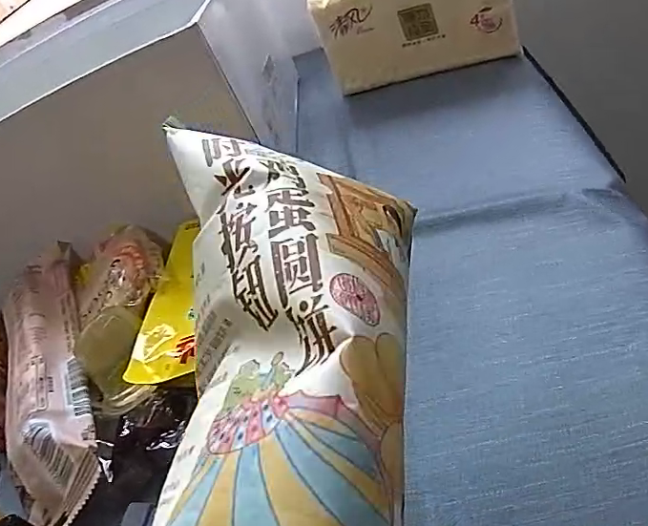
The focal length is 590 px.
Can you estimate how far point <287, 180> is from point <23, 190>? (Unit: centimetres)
22.2 cm

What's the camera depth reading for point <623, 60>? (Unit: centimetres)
50.6 cm

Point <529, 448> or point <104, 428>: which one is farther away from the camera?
Point <104, 428>

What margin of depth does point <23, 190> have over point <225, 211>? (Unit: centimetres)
16.2 cm

